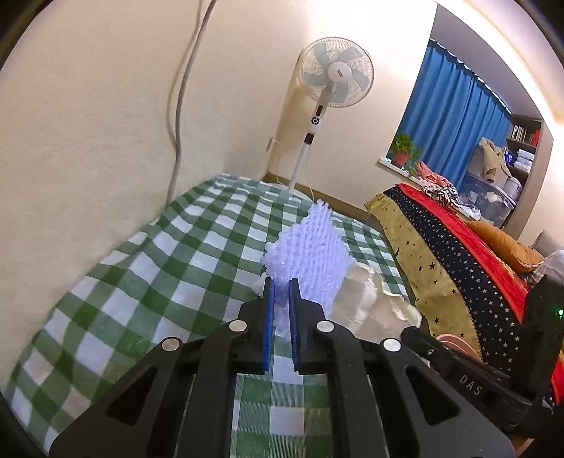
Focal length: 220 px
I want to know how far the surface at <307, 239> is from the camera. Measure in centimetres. roughly 18.5cm
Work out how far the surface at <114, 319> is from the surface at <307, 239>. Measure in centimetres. roughly 19.5cm
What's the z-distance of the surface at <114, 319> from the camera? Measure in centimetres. roughly 14.4cm
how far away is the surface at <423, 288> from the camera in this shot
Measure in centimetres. roughly 56.6cm
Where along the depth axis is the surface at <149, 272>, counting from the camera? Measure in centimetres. roughly 20.7cm
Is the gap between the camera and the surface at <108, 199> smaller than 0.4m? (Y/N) Y
